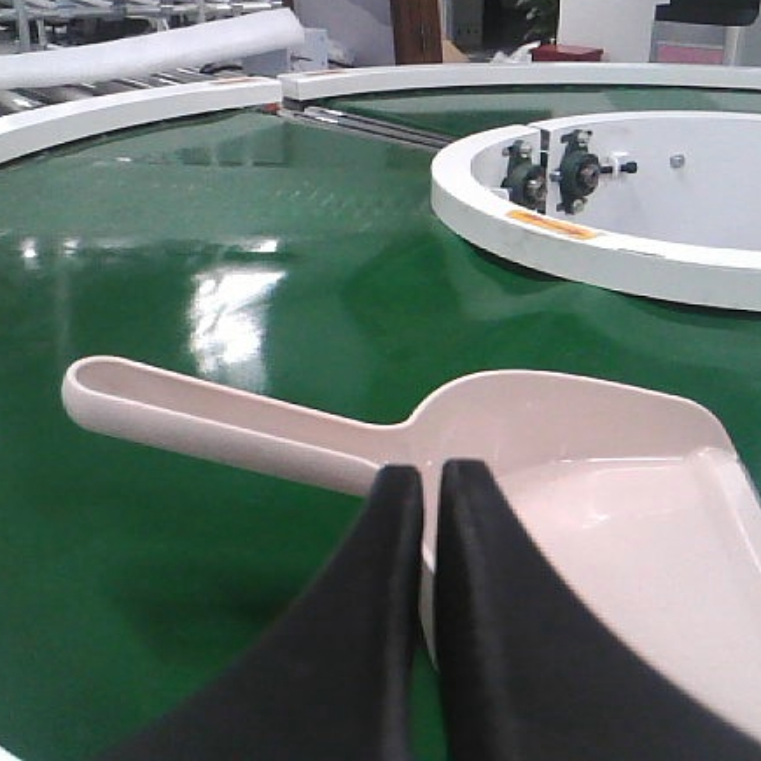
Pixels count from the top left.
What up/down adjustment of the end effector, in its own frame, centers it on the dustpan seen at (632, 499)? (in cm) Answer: down 15.4
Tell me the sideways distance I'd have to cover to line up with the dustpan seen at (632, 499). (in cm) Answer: right 9.5
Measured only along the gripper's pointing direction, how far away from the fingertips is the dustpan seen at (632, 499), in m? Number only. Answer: 0.228
